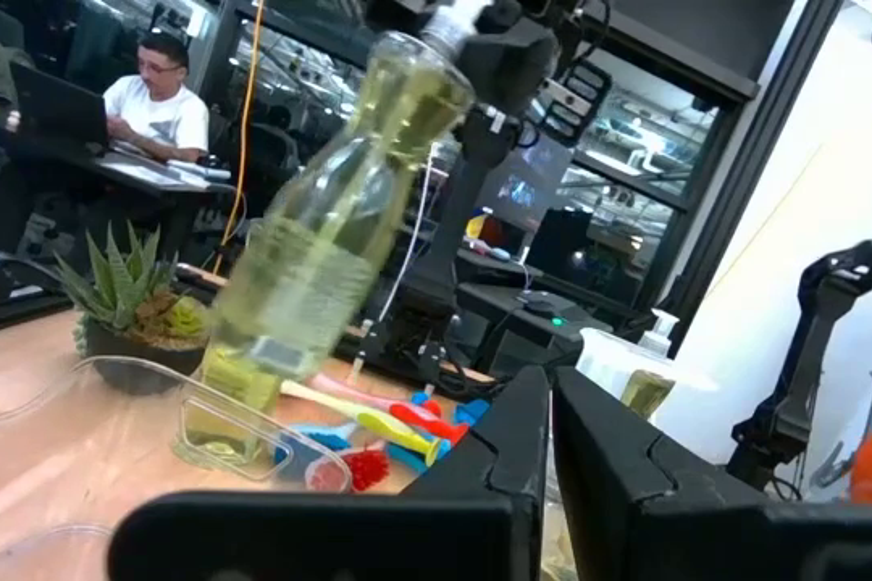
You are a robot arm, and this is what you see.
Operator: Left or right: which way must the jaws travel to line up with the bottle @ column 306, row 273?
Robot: Left
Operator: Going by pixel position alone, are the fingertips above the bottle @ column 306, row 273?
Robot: No
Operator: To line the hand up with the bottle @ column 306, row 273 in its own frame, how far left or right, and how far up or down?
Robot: 4.9 inches to the left, then 1.7 inches down
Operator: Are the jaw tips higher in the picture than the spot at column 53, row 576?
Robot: Yes
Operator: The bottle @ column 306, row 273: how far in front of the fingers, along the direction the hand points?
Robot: About 8.5 inches
